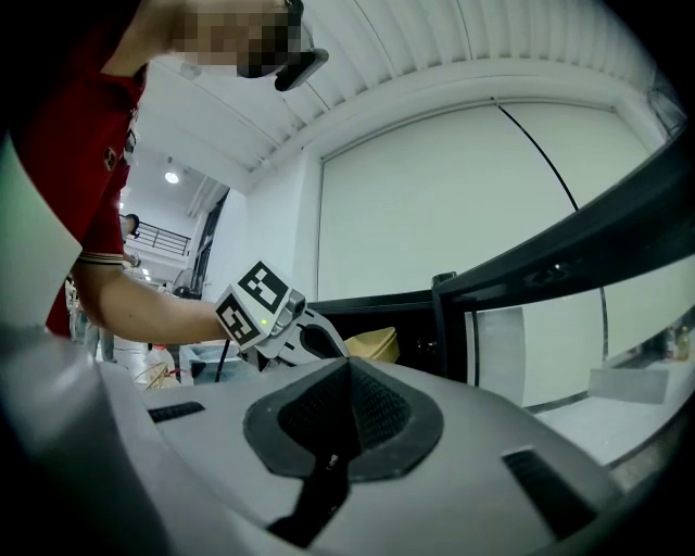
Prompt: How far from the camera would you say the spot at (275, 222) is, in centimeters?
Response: Estimated at 136.5 cm.

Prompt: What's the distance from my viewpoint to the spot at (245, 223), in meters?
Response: 1.763 m.

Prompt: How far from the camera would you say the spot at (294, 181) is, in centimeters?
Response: The camera is 136.8 cm from the spot at (294, 181).

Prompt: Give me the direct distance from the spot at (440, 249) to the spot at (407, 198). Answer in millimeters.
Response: About 412 mm.

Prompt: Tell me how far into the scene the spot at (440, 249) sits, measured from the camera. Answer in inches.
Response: Close to 32.4 in.

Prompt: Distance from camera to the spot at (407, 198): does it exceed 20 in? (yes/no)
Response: Yes.

